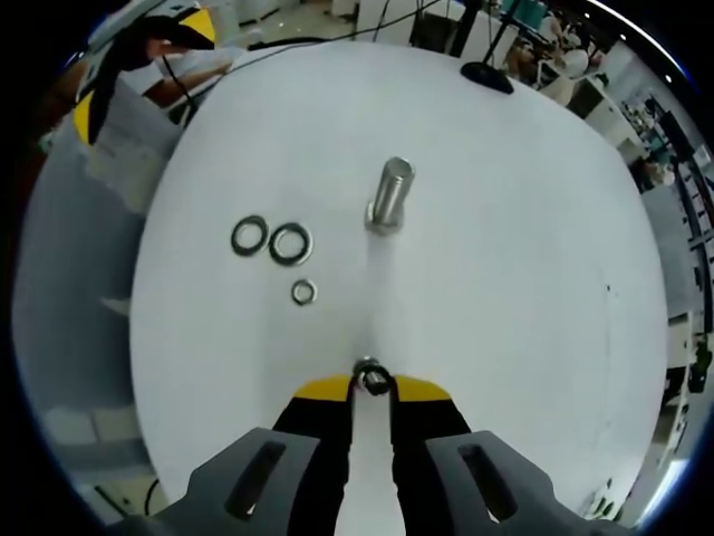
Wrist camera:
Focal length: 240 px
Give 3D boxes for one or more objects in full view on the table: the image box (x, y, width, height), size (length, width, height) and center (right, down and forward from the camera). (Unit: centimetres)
- silver metal bolt: [365, 156, 50, 81], [2.5, 2.3, 6.5], [2.0, -4.2, 15.3] cm

